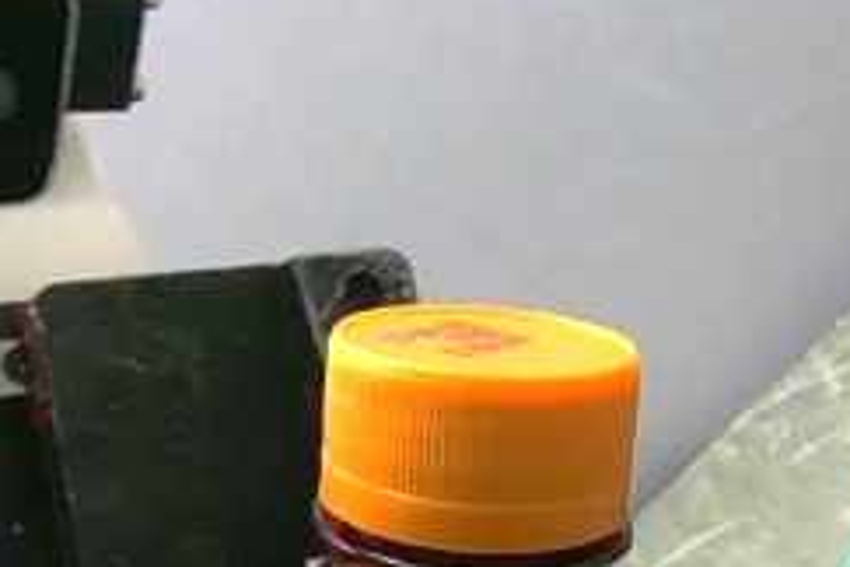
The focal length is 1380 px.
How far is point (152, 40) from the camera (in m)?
0.604
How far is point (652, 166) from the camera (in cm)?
66.7
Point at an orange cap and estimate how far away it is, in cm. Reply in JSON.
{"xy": [480, 428], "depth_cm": 11.6}
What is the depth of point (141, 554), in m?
0.209
